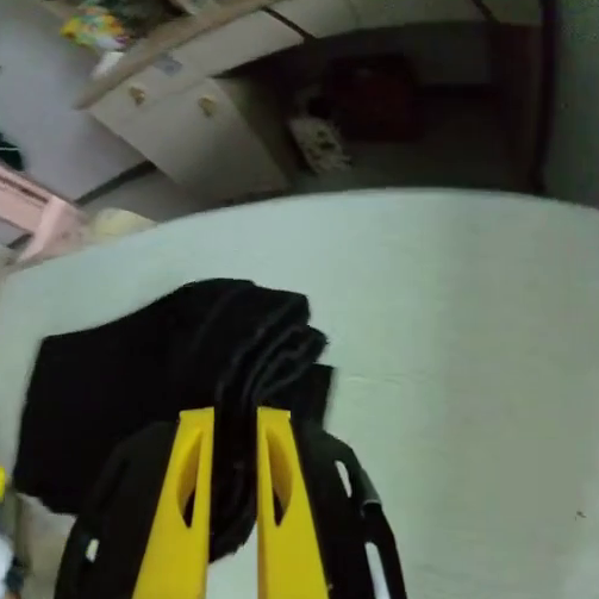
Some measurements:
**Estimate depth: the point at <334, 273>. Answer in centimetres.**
roughly 31.6 cm

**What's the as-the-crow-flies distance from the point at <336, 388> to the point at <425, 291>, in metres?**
roughly 0.109 m

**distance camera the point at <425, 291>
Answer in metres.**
roughly 0.276 m

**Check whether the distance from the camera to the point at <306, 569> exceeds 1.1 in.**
yes

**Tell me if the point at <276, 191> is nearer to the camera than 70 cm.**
no

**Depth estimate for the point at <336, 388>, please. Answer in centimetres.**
roughly 26.5 cm

